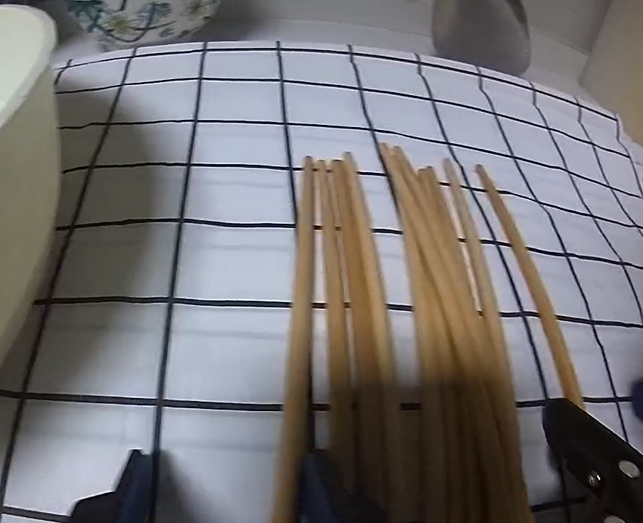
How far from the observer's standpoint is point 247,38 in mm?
323

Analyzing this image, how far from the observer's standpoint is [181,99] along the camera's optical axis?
0.766 feet

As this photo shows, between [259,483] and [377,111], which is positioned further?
[377,111]

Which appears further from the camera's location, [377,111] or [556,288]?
[377,111]

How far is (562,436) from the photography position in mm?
126

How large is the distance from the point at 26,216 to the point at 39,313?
46mm

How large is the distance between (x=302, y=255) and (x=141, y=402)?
0.081m

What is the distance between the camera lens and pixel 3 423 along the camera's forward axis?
107 millimetres

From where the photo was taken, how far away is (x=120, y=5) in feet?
0.751

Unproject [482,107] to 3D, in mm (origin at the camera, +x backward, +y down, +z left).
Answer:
(-278, -106, -112)

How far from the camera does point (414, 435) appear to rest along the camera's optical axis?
0.133 meters

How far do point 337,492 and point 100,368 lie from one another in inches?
3.41

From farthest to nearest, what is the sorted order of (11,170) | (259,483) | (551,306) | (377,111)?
1. (377,111)
2. (551,306)
3. (259,483)
4. (11,170)

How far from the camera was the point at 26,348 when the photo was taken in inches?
4.98

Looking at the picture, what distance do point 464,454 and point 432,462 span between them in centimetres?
1.3

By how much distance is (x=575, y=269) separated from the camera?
0.206 metres

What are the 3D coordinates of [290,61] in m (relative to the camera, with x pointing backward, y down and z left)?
(-0.265, -0.128, 0.014)

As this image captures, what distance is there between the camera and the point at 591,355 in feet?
0.566

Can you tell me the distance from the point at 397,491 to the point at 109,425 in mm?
89

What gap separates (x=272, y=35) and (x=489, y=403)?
31.4cm

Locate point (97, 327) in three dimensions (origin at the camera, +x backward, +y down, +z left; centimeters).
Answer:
(-13.7, 2.1, 7.6)

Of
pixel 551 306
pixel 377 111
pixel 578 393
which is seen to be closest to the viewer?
pixel 578 393
